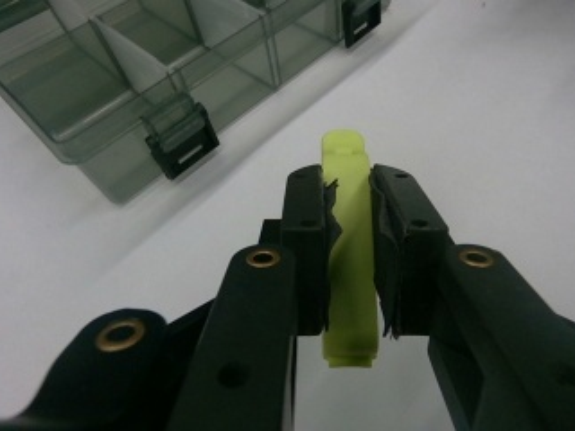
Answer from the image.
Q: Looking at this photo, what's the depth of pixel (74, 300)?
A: 15.5 cm.
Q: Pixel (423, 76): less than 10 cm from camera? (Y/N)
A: N.
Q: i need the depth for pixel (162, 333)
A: 6.3 cm.
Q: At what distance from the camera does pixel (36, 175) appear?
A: 19.3 cm.
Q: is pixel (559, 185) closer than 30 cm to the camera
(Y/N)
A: Y.
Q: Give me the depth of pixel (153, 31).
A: 21.8 cm.
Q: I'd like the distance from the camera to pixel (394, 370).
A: 12.4 cm.
